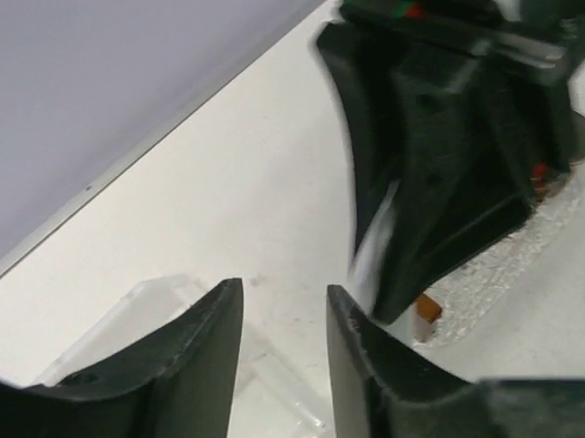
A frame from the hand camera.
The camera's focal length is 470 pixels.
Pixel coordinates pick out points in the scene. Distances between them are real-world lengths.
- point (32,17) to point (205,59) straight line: 25.1 centimetres
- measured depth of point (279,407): 46.4 centimetres
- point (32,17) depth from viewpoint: 47.9 centimetres
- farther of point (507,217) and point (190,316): point (507,217)
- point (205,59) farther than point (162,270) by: 12.4 centimetres
